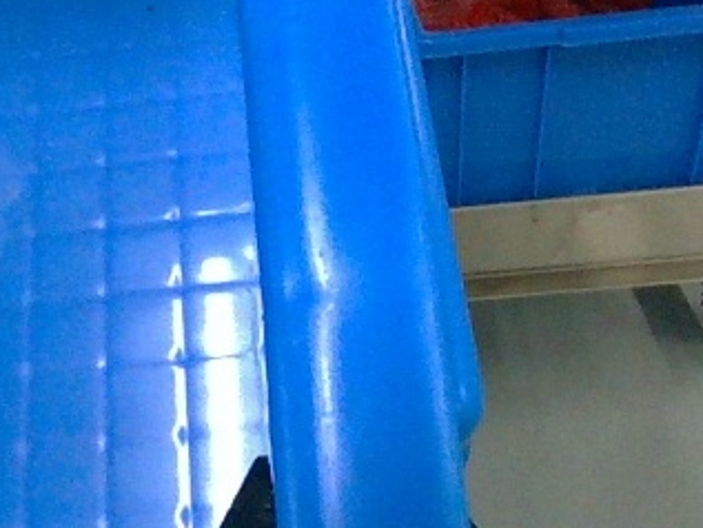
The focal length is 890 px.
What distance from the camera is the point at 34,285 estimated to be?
9.66 inches

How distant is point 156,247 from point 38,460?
6.9 centimetres

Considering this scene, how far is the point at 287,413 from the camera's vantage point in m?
0.078

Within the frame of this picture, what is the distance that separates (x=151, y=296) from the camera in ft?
0.823

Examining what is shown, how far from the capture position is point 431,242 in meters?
0.084

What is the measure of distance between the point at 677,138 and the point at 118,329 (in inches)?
26.52

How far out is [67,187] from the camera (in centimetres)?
25.7

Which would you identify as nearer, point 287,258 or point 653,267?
point 287,258

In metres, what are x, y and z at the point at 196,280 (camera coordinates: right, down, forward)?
(-0.045, 0.005, 0.255)

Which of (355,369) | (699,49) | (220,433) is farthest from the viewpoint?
(699,49)

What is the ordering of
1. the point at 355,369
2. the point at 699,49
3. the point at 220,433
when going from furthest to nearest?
the point at 699,49 > the point at 220,433 > the point at 355,369

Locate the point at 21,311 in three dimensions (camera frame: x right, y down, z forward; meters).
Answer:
(-0.093, 0.013, 0.241)

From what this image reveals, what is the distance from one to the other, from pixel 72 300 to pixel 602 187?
0.662 m

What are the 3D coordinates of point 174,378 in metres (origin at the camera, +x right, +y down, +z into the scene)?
(-0.049, 0.032, 0.242)

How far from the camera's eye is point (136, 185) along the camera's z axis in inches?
10.30

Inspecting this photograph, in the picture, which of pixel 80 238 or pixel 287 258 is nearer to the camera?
pixel 287 258

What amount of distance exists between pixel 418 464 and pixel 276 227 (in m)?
0.025

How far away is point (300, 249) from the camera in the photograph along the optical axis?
8.3cm

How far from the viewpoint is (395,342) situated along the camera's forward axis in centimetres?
8.0

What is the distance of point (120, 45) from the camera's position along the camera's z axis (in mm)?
278

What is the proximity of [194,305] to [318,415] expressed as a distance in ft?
0.591

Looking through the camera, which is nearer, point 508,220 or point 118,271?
point 118,271

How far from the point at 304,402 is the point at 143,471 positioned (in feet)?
0.542
